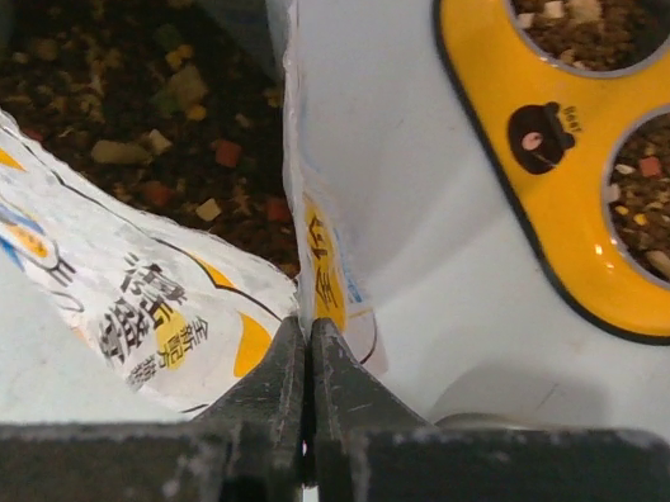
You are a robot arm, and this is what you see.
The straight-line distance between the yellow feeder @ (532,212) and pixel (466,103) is 10 cm.
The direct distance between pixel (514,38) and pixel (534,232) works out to 15 cm.
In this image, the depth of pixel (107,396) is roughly 40 cm.
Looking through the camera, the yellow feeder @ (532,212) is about 43 cm away.
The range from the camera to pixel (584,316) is 43 cm.
